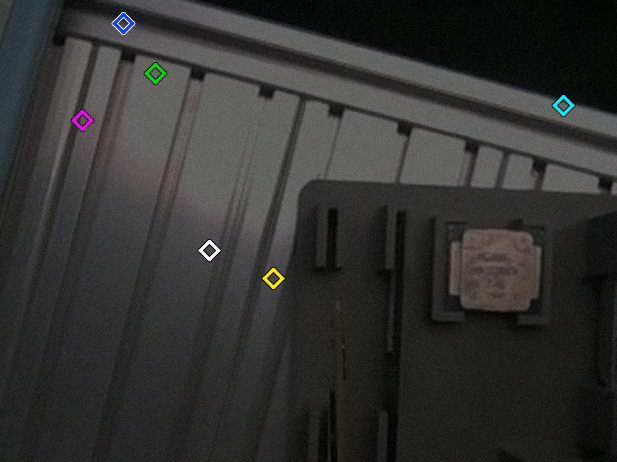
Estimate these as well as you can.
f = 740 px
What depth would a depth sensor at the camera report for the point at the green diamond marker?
Depth: 42.0 centimeters.
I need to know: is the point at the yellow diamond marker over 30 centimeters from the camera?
yes
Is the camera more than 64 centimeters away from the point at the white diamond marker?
no
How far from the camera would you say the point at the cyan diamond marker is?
The point at the cyan diamond marker sits about 43.2 centimeters away.
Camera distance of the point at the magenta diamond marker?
The camera is 41.3 centimeters from the point at the magenta diamond marker.
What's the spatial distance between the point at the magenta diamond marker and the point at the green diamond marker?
I'd say 4.8 centimeters.
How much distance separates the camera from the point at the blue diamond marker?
42.3 centimeters.
